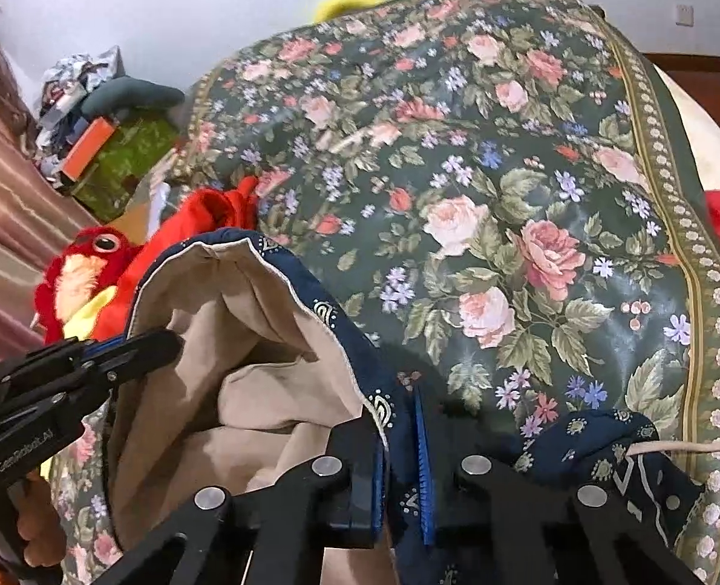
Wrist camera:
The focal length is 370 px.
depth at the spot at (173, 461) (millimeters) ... 175
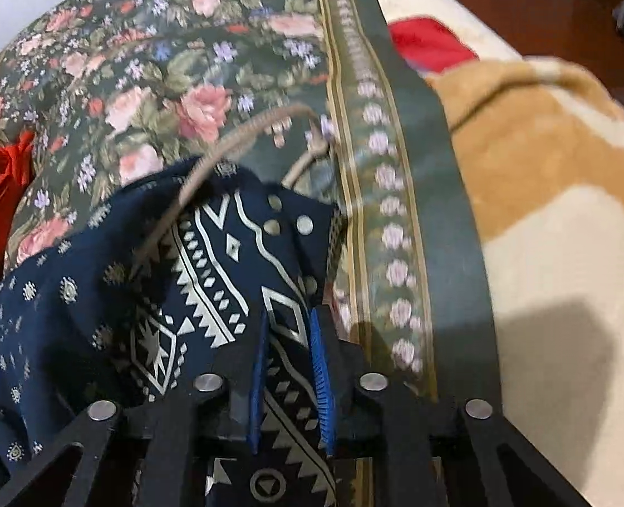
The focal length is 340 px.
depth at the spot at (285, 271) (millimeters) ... 133
